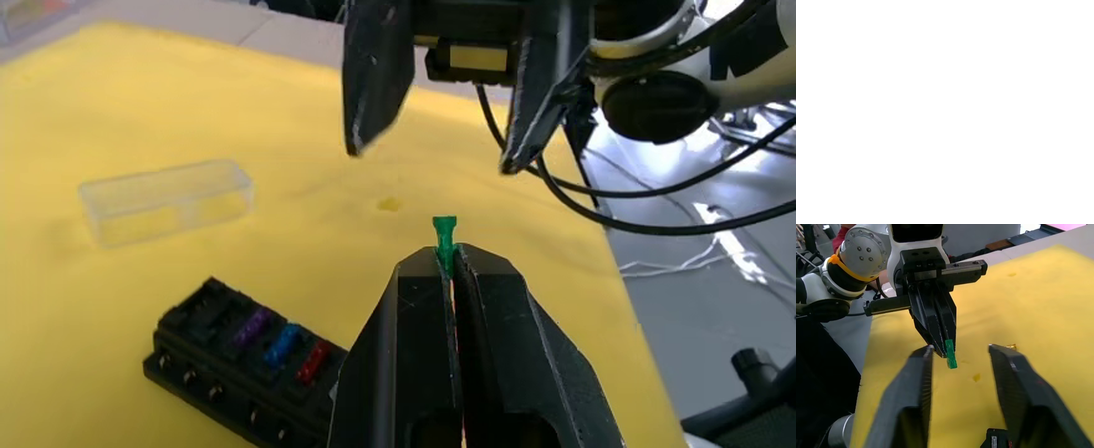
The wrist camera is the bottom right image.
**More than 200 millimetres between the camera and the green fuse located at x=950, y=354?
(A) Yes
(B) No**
B

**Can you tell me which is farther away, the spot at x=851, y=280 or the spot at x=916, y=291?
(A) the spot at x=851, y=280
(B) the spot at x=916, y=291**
A

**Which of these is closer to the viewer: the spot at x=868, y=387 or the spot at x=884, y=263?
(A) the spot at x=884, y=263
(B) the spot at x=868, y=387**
A

